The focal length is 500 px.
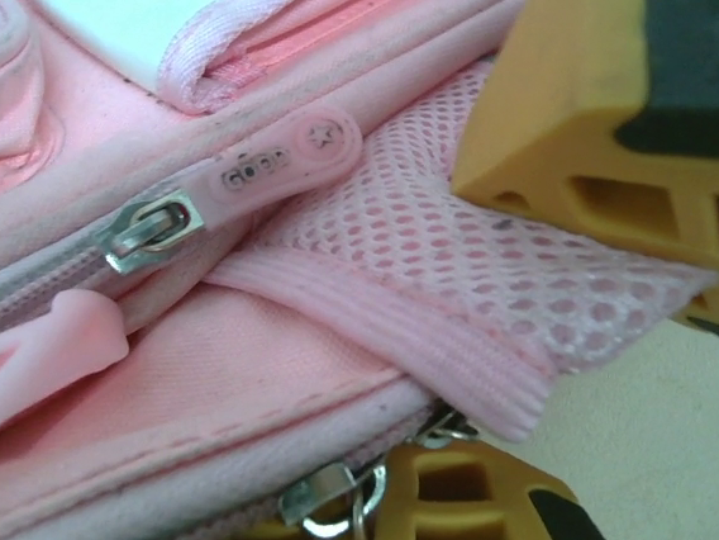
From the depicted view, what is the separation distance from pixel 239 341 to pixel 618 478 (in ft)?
0.425

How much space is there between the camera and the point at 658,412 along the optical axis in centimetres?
16.2

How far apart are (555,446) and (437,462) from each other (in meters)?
0.099

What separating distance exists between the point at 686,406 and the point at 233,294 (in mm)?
155

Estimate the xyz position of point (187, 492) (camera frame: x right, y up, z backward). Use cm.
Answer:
(-2.3, -3.0, -6.6)

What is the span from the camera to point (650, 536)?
142 mm

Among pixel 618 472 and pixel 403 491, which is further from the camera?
pixel 618 472

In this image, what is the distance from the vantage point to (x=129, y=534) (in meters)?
0.062

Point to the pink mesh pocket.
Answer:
(501,269)

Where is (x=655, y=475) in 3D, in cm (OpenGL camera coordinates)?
(9.0, -6.2, -15.1)

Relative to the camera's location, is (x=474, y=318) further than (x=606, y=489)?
No

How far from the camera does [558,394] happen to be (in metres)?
0.164

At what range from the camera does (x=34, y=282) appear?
0.285 feet

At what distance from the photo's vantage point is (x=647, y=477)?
0.495 feet

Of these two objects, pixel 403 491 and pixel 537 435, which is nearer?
pixel 403 491

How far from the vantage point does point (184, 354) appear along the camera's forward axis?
84 mm

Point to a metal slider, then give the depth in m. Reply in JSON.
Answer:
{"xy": [147, 231], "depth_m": 0.083}

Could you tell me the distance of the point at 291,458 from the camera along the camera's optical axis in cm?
6.8

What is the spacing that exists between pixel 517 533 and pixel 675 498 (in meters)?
0.125
